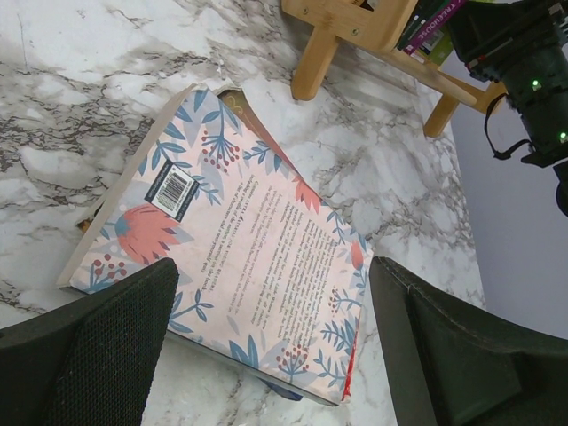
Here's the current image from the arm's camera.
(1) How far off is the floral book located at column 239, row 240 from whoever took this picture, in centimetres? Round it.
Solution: 23 centimetres
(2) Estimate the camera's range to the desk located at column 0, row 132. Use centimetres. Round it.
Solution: 21 centimetres
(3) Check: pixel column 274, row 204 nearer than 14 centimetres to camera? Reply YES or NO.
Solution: NO
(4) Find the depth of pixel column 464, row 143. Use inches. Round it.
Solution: 31 inches
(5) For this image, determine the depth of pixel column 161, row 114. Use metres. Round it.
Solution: 0.23 metres
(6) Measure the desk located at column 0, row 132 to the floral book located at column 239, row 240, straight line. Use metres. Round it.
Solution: 0.14 metres
